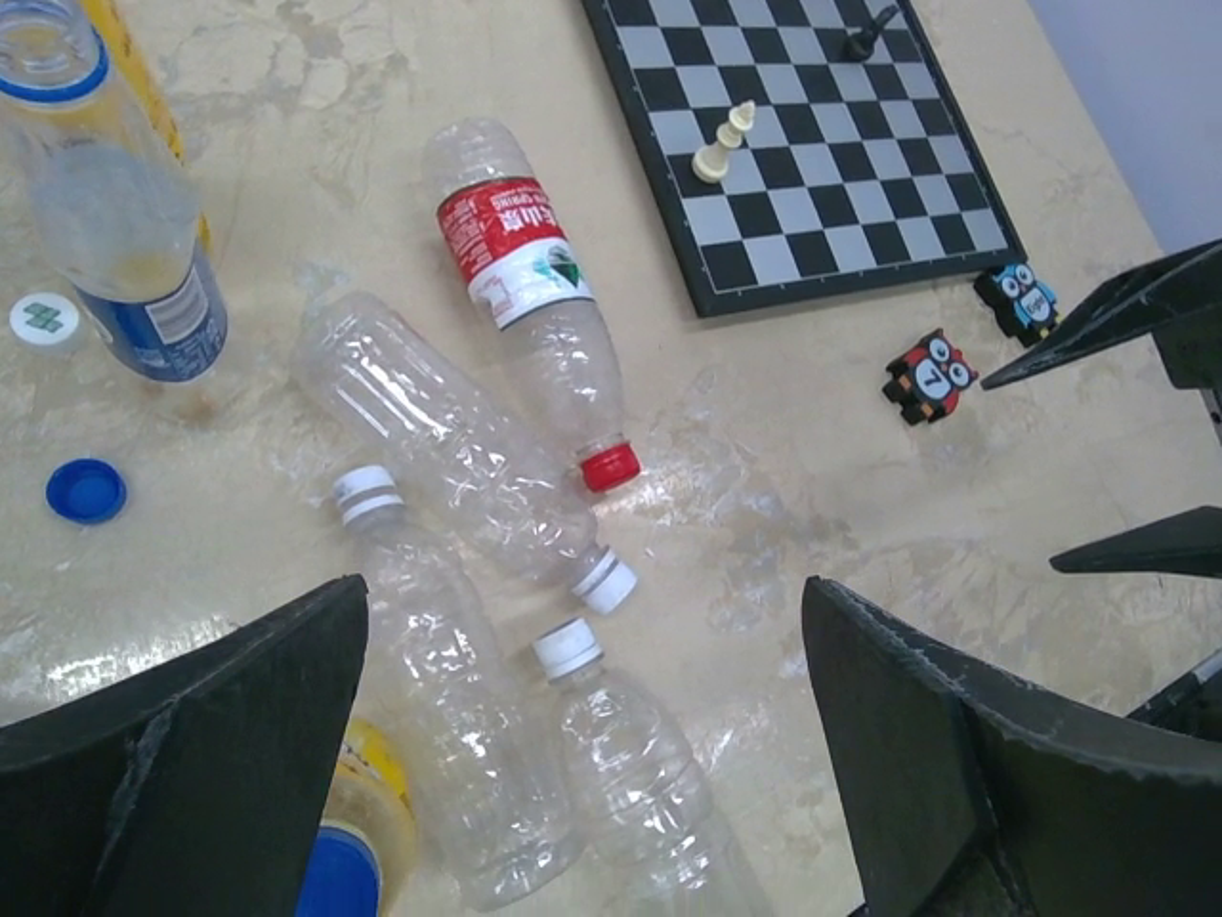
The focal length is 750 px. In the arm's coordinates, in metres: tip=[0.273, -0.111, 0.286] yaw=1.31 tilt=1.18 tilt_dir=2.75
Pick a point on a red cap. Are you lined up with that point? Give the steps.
Red cap: at (608, 469)
Going straight down, the gripper lands at: (455, 660)
Error right in the picture: about 0.076 m
Error up in the picture: about 0.104 m
Picture right, in the arm's axes = (cos(yaw), sin(yaw)) = (cos(1.31), sin(1.31)) = (0.258, 0.966)
Picture up, in the arm's axes = (-sin(yaw), cos(yaw)) = (-0.966, 0.258)
Move = error right * picture right + error up * picture up = 0.076 * (0.258, 0.966) + 0.104 * (-0.966, 0.258) = (-0.081, 0.100) m
Goal = tip + move = (0.273, -0.111) + (-0.081, 0.100) = (0.192, -0.011) m
Distance to move = sqrt((-0.081)^2 + 0.100^2) = 0.129 m
Lined up (within 0.02 m)? 0.129 >= 0.02, so no
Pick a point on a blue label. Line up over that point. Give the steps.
Blue label: at (167, 339)
Going straight down, the gripper lands at: (455, 660)
Error right in the picture: about -0.128 m
Error up in the picture: about 0.115 m
Picture right, in the arm's axes = (cos(yaw), sin(yaw)) = (cos(1.31), sin(1.31)) = (0.258, 0.966)
Picture up, in the arm's axes = (-sin(yaw), cos(yaw)) = (-0.966, 0.258)
Move = error right * picture right + error up * picture up = -0.128 * (0.258, 0.966) + 0.115 * (-0.966, 0.258) = (-0.144, -0.094) m
Goal = tip + move = (0.273, -0.111) + (-0.144, -0.094) = (0.129, -0.205) m
Distance to move = sqrt((-0.144)^2 + (-0.094)^2) = 0.172 m
Lined up before moving (within 0.02 m)? 0.172 >= 0.02, so no
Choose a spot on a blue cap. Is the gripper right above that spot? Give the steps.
Blue cap: at (86, 491)
Going straight down, the gripper lands at: (455, 660)
Error right in the picture: about -0.178 m
Error up in the picture: about 0.077 m
Picture right, in the arm's axes = (cos(yaw), sin(yaw)) = (cos(1.31), sin(1.31)) = (0.258, 0.966)
Picture up, in the arm's axes = (-sin(yaw), cos(yaw)) = (-0.966, 0.258)
Move = error right * picture right + error up * picture up = -0.178 * (0.258, 0.966) + 0.077 * (-0.966, 0.258) = (-0.120, -0.152) m
Goal = tip + move = (0.273, -0.111) + (-0.120, -0.152) = (0.153, -0.263) m
Distance to move = sqrt((-0.120)^2 + (-0.152)^2) = 0.194 m
Lined up (within 0.02 m)? 0.194 >= 0.02, so no
